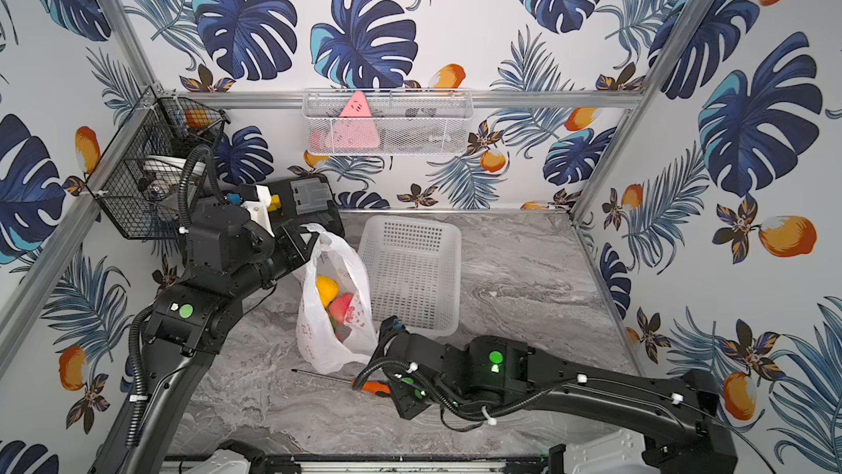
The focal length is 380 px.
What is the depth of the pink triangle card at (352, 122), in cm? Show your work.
Opposite edges: (352, 96), (352, 149)
True size: about 12.3 cm
Size in pixels = 149 - 96 = 53 px
Distance = focal length * true size / size in pixels = 380 * 12.3 / 53 = 88.2 cm
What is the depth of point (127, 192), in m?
0.80
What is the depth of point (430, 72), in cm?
91.7
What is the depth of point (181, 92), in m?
0.94
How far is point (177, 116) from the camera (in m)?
1.00
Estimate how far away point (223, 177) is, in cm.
119.0
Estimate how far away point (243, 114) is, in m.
1.01
